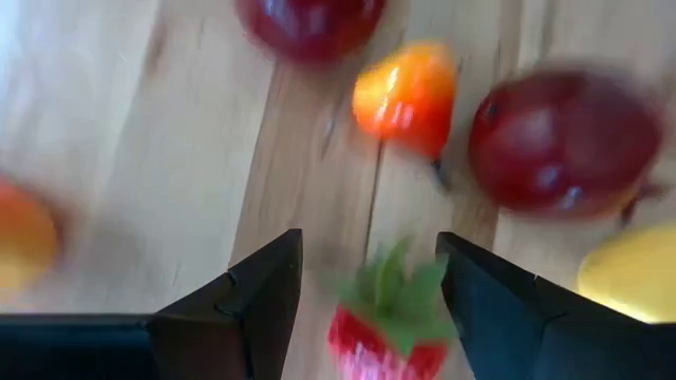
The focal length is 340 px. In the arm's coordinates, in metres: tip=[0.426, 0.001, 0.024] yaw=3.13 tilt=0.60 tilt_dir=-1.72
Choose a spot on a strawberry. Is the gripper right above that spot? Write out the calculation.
Strawberry: at (385, 327)
Going straight down, the gripper lands at: (369, 253)
Error right in the image ≈ -0.001 m
Error up in the image ≈ -0.020 m
Image right, in the arm's axes = (cos(yaw), sin(yaw)) = (cos(3.13), sin(3.13)) = (-1.000, 0.012)
Image up, in the arm's axes = (-sin(yaw), cos(yaw)) = (-0.012, -1.000)
Move = error right × image right + error up × image up = -0.001 × (-1.000, 0.012) + (-0.020) × (-0.012, -1.000) = (0.001, 0.020) m
Goal = tip + move = (0.426, 0.001) + (0.001, 0.020) = (0.427, 0.021) m
Length of the move = √(0.001² + 0.020²) = 0.02002 m
Lined up (within 0.02 m)? 0.02002 ≥ 0.02, so no
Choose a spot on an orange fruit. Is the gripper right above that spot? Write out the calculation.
Orange fruit: at (407, 95)
Going straight down, the gripper lands at: (369, 253)
Error right in the image ≈ 0.006 m
Error up in the image ≈ 0.041 m
Image right, in the arm's axes = (cos(yaw), sin(yaw)) = (cos(3.13), sin(3.13)) = (-1.000, 0.012)
Image up, in the arm's axes = (-sin(yaw), cos(yaw)) = (-0.012, -1.000)
Move = error right × image right + error up × image up = 0.006 × (-1.000, 0.012) + 0.041 × (-0.012, -1.000) = (-0.006, -0.041) m
Goal = tip + move = (0.426, 0.001) + (-0.006, -0.041) = (0.420, -0.040) m
Length of the move = √((-0.006)² + (-0.041)²) = 0.041 m
Lined up (within 0.02 m)? 0.041 ≥ 0.02, so no
